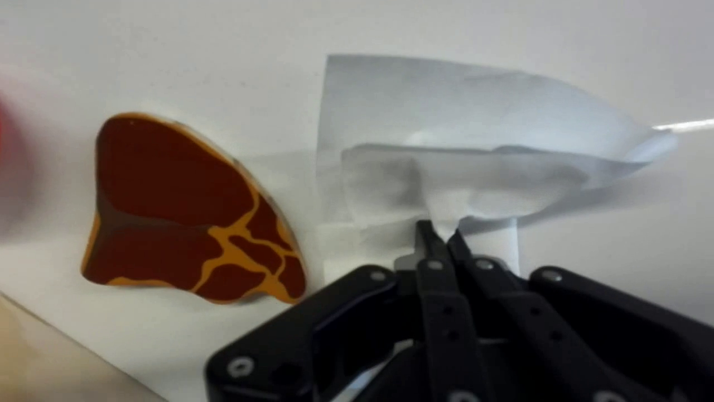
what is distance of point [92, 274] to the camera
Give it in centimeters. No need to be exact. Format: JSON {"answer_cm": 15}
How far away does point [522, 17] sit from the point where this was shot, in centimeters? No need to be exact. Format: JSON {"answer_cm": 16}
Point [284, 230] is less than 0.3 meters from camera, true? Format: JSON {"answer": true}
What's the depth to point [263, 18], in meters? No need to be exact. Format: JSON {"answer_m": 0.15}
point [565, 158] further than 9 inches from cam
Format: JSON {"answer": false}
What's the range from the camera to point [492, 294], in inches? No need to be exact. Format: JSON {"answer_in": 4}
